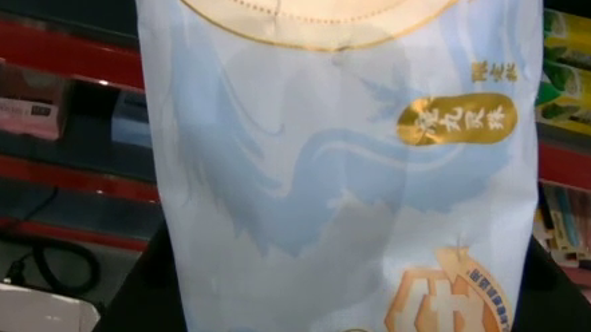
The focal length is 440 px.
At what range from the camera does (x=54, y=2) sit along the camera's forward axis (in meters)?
0.347

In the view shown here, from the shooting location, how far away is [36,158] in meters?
0.705

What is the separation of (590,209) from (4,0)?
3.095 feet

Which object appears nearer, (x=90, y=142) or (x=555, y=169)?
(x=555, y=169)

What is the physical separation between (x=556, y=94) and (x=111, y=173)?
2.081ft

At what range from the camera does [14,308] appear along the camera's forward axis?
942mm

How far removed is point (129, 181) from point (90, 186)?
0.071 metres

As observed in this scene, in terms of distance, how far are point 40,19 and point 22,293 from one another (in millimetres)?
833

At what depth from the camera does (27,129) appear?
68.9 centimetres

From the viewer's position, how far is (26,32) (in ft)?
1.121

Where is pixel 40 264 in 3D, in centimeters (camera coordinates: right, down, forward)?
(-65.2, 25.2, 112.4)

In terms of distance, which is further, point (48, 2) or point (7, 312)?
point (7, 312)

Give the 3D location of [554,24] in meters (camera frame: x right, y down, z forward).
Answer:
(0.227, -0.124, 0.389)

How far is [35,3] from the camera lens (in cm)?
34.4

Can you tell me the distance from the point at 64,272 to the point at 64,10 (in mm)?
980

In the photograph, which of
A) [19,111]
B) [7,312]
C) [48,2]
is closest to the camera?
[48,2]

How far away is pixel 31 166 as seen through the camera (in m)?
0.714

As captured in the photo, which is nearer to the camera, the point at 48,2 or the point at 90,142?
the point at 48,2

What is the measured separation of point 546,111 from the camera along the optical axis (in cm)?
38.9

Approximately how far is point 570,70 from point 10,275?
49.46 inches

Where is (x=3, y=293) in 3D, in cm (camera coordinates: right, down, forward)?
(-63.0, 27.6, 94.6)

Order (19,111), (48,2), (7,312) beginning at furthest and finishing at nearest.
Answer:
(7,312) → (19,111) → (48,2)

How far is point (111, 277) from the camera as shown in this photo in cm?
114.8
